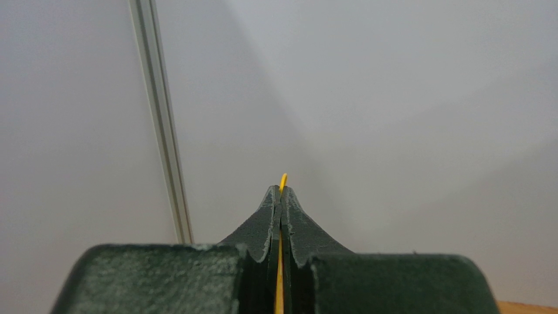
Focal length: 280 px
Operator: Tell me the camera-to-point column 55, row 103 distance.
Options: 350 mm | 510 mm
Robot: 350 mm
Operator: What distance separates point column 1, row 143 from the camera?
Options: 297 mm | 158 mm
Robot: 297 mm
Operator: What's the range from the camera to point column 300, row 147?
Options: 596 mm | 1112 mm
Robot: 596 mm
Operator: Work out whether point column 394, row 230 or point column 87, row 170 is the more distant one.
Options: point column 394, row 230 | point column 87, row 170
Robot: point column 394, row 230
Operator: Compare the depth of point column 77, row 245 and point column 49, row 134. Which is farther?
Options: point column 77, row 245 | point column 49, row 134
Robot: point column 77, row 245
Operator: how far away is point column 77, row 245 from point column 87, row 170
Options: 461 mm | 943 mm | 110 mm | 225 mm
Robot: 110 mm
